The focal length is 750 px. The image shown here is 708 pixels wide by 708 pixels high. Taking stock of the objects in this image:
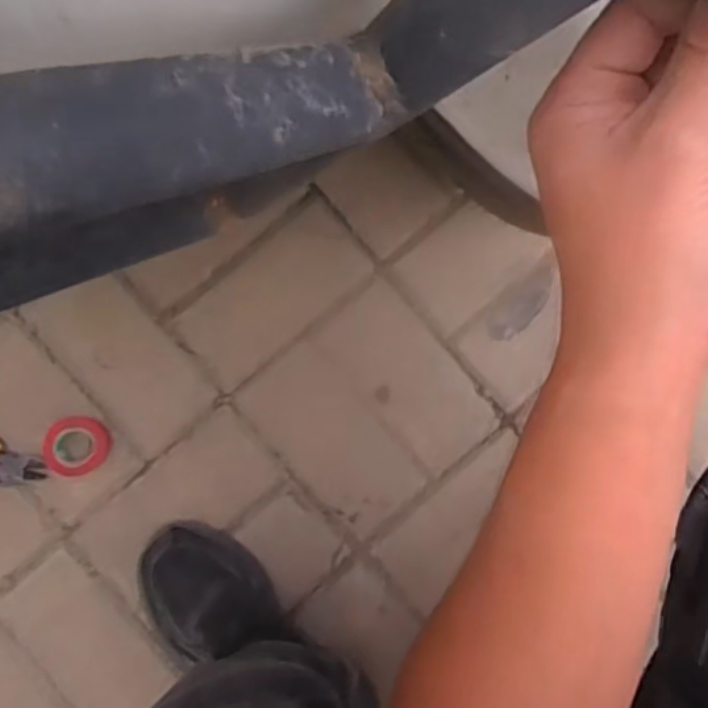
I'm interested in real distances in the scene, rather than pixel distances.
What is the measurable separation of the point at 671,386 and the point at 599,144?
80mm

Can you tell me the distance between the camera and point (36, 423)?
71.7 cm

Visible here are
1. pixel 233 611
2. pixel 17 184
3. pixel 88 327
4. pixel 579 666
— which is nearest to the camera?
pixel 17 184

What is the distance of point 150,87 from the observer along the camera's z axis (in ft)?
0.535

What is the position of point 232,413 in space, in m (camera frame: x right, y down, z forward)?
(-0.119, 0.059, 0.733)

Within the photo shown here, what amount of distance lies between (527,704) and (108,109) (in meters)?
0.258

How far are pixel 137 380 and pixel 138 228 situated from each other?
350mm

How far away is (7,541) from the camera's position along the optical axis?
715 millimetres

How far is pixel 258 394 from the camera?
737 mm

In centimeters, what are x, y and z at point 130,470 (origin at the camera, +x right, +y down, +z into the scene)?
(-21.7, 11.4, 72.8)

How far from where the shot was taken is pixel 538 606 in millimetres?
274

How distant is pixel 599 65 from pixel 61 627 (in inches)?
27.83

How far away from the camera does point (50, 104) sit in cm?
14.5

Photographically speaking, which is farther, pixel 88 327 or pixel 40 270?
pixel 88 327

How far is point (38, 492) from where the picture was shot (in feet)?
2.346

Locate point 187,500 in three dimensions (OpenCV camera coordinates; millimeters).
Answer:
(-161, 142, 723)

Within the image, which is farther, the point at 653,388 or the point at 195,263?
the point at 195,263

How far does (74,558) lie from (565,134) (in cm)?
65.0

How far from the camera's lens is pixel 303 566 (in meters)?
0.733

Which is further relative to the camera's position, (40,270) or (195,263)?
(195,263)

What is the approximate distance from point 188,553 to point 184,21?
547 millimetres

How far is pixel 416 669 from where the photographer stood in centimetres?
31.4

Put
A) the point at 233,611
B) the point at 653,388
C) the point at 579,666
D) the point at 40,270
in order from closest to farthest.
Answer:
the point at 653,388 → the point at 579,666 → the point at 40,270 → the point at 233,611
